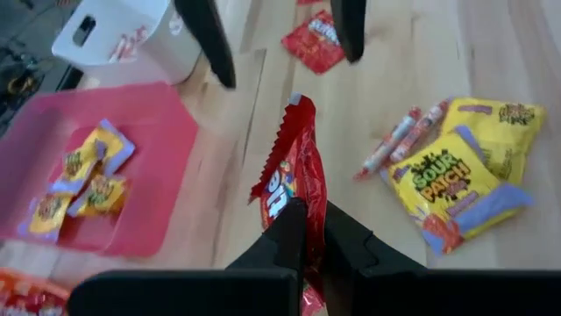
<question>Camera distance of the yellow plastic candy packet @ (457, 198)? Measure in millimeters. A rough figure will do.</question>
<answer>211 millimeters</answer>
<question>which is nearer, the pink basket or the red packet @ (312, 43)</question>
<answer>the red packet</answer>
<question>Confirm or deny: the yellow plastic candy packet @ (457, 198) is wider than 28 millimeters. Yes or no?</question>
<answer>yes</answer>
